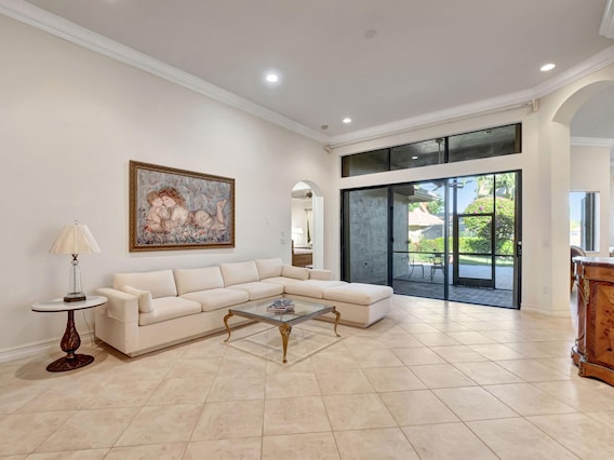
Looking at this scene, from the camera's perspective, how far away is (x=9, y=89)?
2.96m

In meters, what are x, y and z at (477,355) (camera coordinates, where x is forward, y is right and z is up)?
(3.17, 1.73, -1.28)

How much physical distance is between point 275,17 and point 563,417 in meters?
4.15

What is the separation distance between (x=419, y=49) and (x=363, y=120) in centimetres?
234

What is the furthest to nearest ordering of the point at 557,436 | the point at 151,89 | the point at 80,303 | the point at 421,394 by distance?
the point at 151,89 → the point at 80,303 → the point at 421,394 → the point at 557,436

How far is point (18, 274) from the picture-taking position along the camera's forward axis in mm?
2998

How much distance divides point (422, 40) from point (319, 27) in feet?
3.91

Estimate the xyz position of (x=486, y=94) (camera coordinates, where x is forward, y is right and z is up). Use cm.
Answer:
(488, 282, 212)

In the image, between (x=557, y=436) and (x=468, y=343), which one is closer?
(x=557, y=436)

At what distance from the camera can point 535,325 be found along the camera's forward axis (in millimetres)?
4160

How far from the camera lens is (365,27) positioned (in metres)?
3.33

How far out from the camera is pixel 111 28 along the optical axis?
3.37 metres

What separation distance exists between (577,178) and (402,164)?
4.22 meters

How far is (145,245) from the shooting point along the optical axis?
12.9 ft

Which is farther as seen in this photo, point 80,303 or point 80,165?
point 80,165

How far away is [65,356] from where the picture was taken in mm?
3027

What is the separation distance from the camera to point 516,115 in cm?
497

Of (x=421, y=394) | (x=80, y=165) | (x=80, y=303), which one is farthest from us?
(x=80, y=165)

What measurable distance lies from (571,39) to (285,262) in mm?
5060

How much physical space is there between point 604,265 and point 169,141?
486cm

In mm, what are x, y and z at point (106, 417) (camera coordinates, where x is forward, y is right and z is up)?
(2095, -1361, -1272)

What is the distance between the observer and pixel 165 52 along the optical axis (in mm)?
3798

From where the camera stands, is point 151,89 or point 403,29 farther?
point 151,89
